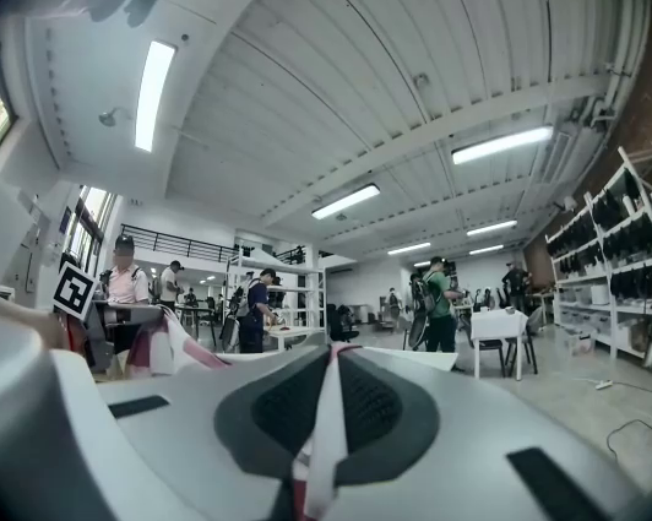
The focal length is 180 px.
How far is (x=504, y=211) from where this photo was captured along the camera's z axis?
10.857ft

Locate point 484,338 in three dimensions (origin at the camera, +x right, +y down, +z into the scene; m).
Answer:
(1.811, 0.930, 1.617)

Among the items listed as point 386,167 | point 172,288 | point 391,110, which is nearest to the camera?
point 391,110

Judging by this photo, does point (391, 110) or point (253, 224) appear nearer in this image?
point (391, 110)

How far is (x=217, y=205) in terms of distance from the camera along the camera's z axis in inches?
128.67

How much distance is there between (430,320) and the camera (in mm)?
2181

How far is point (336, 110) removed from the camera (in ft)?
5.077

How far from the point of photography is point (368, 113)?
1.555 meters

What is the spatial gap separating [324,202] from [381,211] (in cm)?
125.7

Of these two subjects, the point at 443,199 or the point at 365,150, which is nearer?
the point at 365,150

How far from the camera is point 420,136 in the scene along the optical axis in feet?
5.415

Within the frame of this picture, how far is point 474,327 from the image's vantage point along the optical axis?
171.5 centimetres

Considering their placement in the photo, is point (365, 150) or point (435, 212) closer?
point (365, 150)

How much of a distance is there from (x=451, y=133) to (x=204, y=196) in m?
3.859

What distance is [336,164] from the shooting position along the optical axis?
92.89 inches

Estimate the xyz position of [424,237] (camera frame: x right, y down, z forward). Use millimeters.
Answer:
(2847, -664, 4878)

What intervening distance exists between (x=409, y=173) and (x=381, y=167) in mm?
490

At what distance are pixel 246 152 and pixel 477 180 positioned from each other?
143.34 inches

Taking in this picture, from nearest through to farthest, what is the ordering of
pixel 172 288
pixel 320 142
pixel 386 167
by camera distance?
pixel 320 142 → pixel 386 167 → pixel 172 288

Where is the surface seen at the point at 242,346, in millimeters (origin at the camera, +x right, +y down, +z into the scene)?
(-1094, 1113, 2187)

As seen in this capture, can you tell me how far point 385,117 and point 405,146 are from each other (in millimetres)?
410

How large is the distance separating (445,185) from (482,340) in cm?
249.6

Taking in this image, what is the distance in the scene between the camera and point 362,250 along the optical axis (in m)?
5.351
